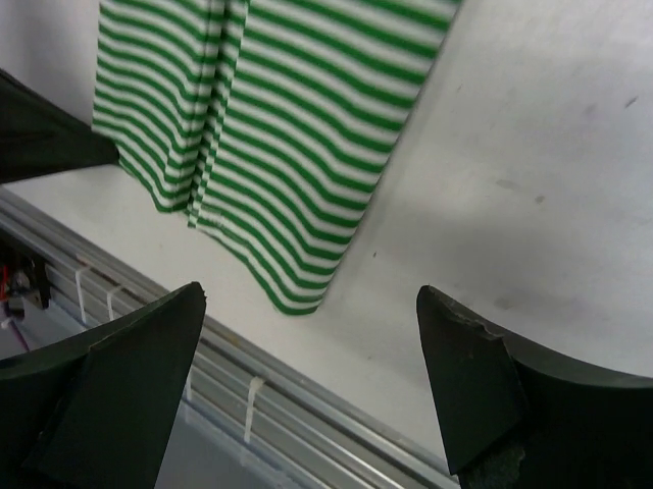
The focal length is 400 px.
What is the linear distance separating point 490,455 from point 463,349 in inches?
0.97

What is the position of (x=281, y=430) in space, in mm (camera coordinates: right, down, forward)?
(-34, 134, 296)

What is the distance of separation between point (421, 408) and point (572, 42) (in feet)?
0.589

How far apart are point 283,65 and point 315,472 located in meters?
0.271

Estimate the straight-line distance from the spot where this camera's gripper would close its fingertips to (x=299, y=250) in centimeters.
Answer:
5.9

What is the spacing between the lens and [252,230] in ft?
0.727

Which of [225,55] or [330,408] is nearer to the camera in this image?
[225,55]

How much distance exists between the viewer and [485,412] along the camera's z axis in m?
0.087

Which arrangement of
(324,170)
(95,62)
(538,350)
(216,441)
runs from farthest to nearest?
1. (216,441)
2. (95,62)
3. (324,170)
4. (538,350)

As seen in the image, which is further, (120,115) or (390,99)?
(120,115)

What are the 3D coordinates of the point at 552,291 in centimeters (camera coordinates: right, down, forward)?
(9.1, 1.7, 16.1)

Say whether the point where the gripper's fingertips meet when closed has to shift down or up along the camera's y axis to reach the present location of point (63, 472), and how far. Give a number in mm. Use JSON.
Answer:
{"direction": "down", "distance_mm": 25}

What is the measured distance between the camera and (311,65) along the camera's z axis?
17.8 centimetres

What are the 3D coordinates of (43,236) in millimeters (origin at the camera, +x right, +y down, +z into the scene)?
(-285, -14, 398)

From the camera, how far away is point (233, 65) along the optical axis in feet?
0.660

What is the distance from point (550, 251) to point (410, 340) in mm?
81

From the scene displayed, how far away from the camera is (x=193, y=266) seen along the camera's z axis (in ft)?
0.911

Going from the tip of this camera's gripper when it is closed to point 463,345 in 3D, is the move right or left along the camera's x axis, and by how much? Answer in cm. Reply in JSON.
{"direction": "right", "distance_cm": 4.1}

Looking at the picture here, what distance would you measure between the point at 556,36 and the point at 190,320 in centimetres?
15.5

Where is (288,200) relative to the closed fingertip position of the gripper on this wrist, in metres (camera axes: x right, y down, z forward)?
(-0.013, -0.042, 0.053)

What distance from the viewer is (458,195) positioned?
0.167m

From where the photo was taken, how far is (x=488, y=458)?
0.281ft

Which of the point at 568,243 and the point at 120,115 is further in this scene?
the point at 120,115

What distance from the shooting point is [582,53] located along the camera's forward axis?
130mm

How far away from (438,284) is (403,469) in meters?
0.134

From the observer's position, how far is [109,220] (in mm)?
313

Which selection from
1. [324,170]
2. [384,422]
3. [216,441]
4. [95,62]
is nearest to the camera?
[324,170]
